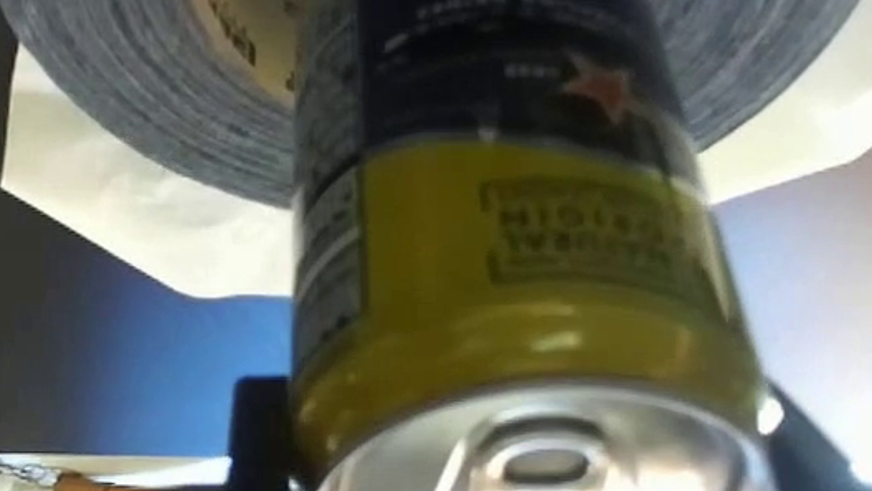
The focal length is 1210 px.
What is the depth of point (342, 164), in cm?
15.7
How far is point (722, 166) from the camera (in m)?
0.297
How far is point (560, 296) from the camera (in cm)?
13.2
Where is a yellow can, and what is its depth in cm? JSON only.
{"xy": [524, 354], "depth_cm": 12.9}
